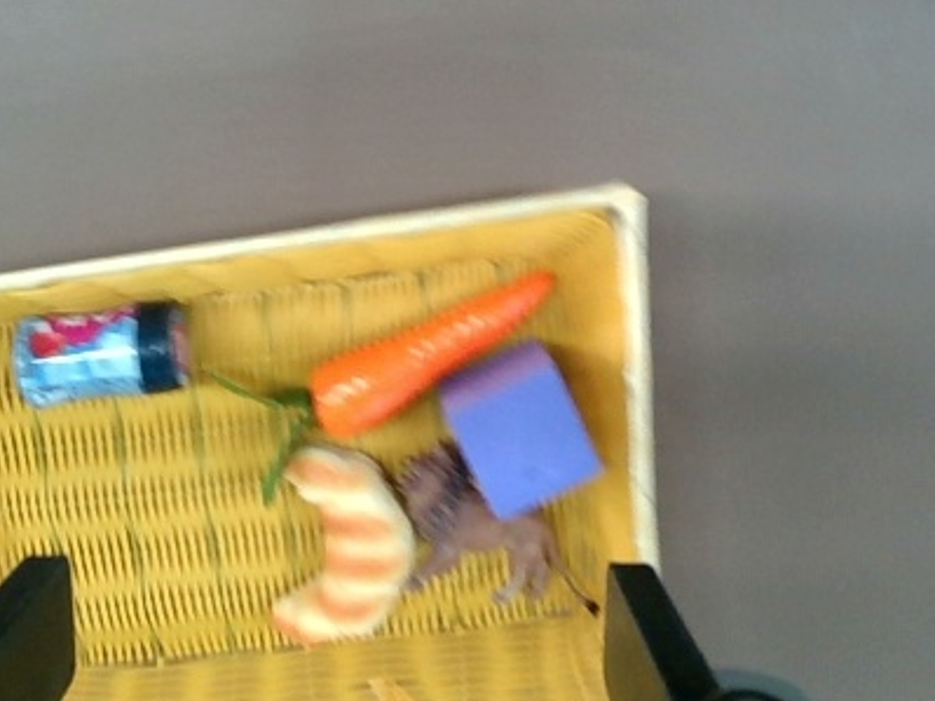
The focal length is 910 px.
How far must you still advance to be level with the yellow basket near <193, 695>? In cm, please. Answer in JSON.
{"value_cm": 32.5}
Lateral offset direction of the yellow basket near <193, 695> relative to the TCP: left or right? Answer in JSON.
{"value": "left"}
